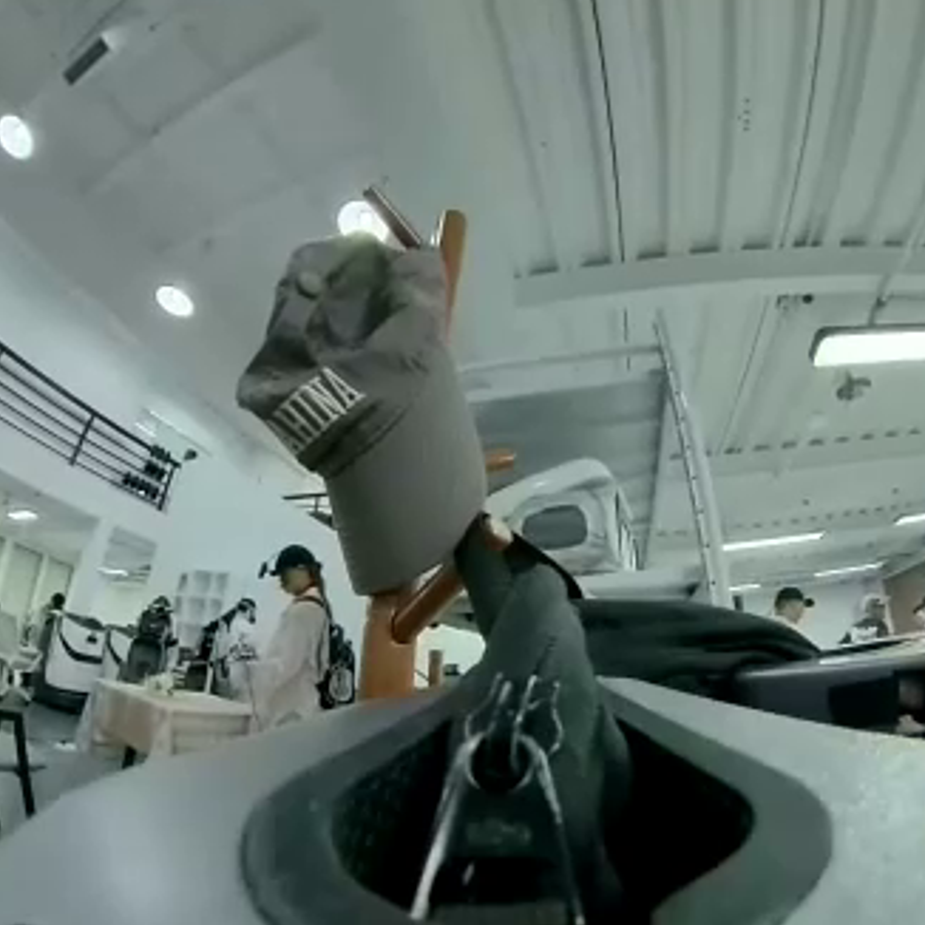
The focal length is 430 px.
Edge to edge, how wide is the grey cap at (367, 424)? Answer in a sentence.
To grasp the grey cap at (367, 424), the gripper must open about 10.7 centimetres.
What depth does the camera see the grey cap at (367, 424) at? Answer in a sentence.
The z-distance from the camera to the grey cap at (367, 424) is 21.5 centimetres.
